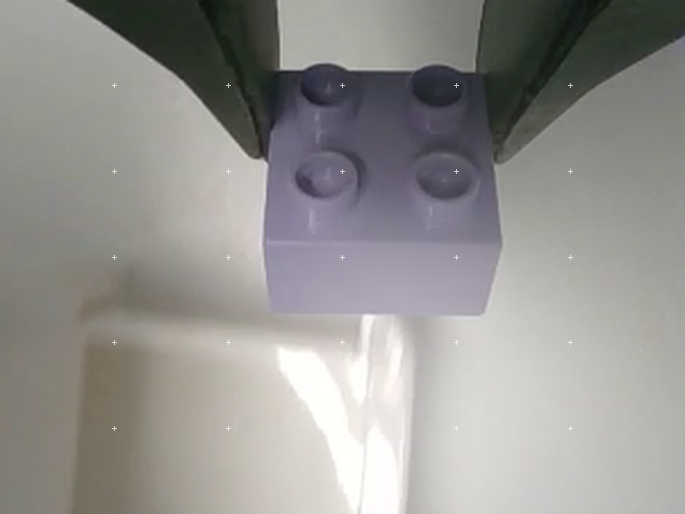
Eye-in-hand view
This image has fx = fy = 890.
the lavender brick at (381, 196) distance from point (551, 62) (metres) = 0.03
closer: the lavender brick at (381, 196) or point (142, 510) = lavender brick at (381, 196)
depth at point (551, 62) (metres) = 0.10
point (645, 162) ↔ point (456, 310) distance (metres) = 0.22
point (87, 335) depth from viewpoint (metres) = 0.34
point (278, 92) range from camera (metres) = 0.13
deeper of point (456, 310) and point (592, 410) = point (592, 410)
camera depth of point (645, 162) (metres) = 0.33
